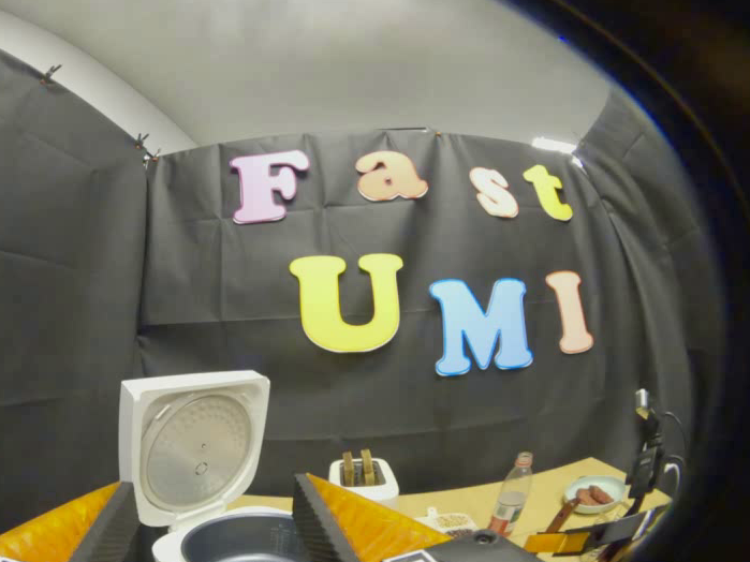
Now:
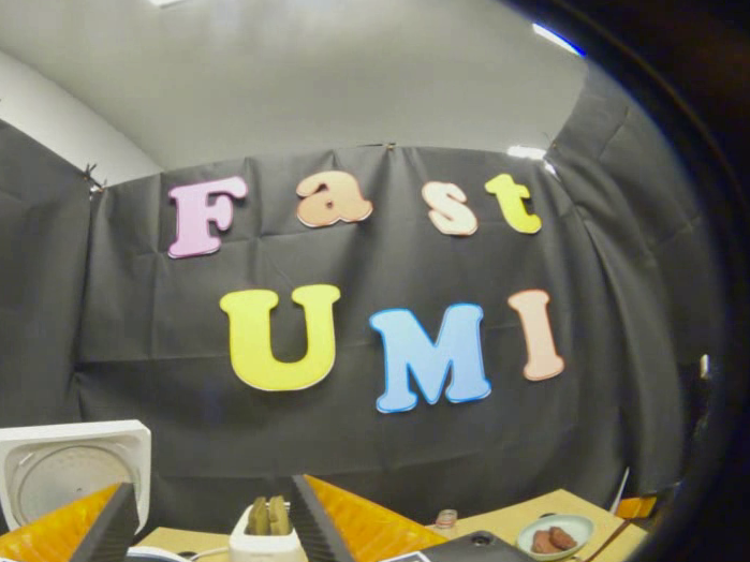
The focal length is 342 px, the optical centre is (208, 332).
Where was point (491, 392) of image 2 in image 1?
[533, 361]
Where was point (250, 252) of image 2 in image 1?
[316, 221]
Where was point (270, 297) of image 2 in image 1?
[338, 263]
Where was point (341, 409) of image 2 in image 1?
[403, 371]
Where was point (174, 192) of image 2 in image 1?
[235, 162]
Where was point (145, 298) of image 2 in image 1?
[211, 262]
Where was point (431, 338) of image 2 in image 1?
[483, 308]
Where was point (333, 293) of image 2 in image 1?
[396, 262]
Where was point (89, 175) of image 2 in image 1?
[142, 144]
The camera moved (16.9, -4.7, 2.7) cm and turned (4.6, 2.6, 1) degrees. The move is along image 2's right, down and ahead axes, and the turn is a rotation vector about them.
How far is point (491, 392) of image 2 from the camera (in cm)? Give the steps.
Same point in image 1: (533, 361)
Lens distortion: too large to triangulate
Depth ≈ 68.3 cm
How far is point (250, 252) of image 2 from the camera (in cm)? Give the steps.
Same point in image 1: (316, 221)
Lens distortion: too large to triangulate
Depth ≈ 105.6 cm
